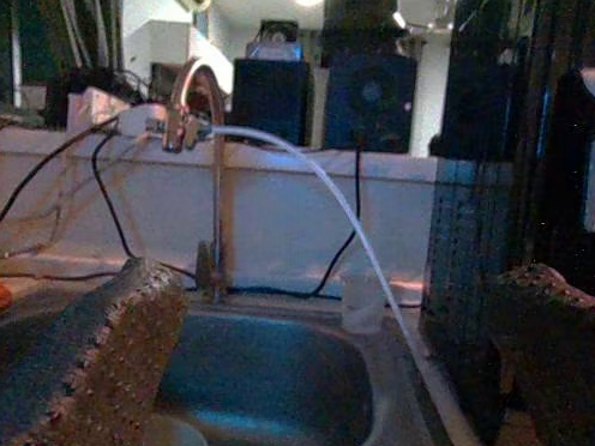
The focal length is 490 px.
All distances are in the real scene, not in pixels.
From pixel [211, 204], how far is pixel [419, 405]?
42.9cm
what's the real distance pixel [546, 86] to pixel [539, 136]
3.3cm
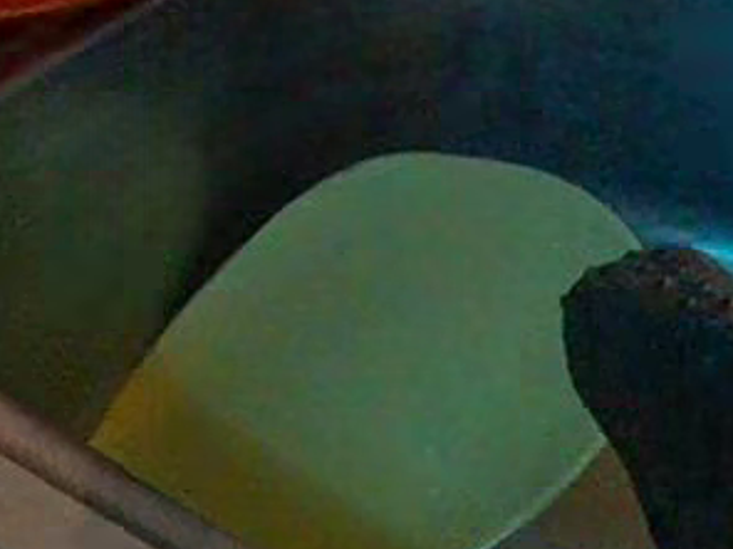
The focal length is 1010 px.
From pixel [610, 72], how far is pixel [531, 92]?
3.7cm
what's the real distance pixel [224, 394] to pixel [179, 322]
6.0cm
